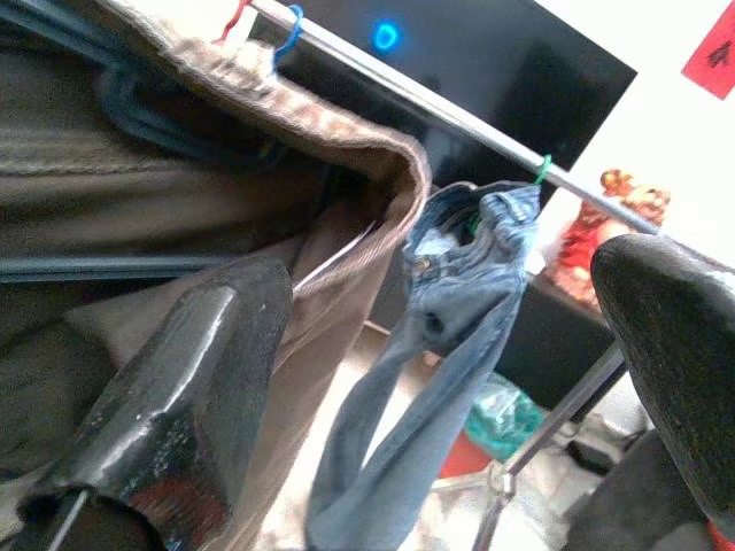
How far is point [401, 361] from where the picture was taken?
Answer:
Around 0.749 m.
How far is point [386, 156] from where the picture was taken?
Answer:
Around 0.117 m.
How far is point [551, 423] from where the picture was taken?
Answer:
Around 0.830 m.
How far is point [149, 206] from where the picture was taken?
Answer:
Around 0.129 m.
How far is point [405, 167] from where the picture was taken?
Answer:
Around 0.117 m.
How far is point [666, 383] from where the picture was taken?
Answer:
Around 0.076 m.
